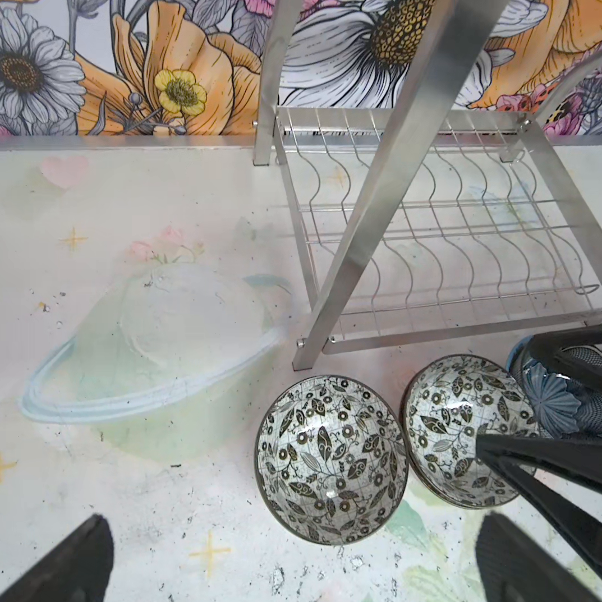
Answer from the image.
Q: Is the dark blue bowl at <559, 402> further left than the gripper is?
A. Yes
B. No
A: B
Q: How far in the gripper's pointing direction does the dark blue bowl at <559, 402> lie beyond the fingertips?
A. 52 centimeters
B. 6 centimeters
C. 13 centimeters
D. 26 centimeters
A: D
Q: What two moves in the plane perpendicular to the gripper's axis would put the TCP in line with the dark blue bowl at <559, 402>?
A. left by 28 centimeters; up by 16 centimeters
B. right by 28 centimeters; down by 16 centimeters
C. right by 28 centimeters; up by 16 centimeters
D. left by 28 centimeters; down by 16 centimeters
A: B
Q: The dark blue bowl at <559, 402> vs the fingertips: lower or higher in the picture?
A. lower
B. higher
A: B
